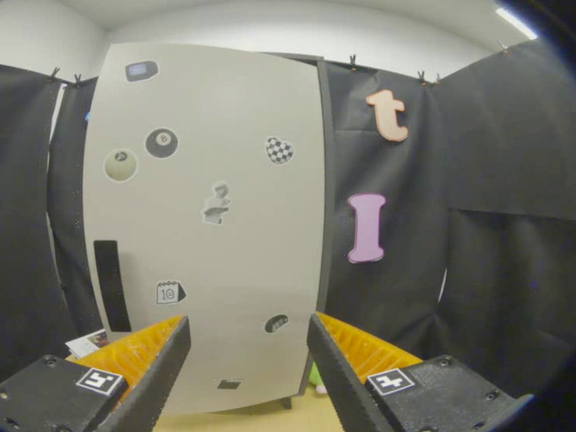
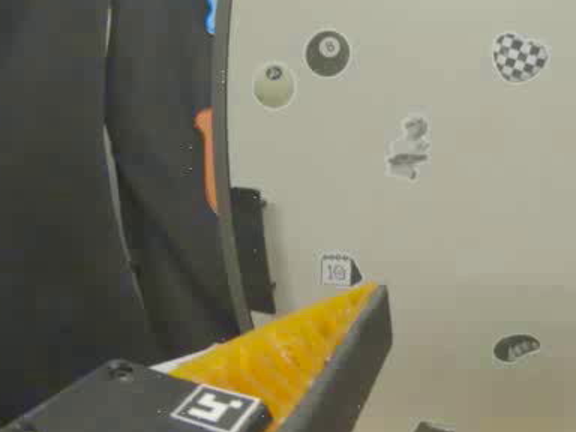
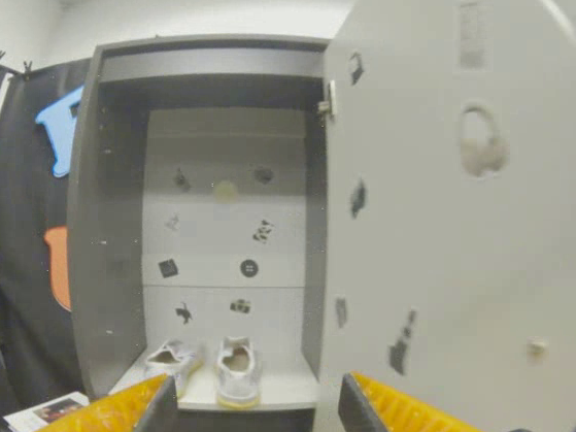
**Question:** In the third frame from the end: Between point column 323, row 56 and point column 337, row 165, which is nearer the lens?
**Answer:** point column 323, row 56

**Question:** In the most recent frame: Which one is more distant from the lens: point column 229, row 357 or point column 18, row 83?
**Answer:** point column 18, row 83

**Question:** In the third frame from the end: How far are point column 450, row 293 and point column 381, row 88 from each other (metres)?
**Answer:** 1.098

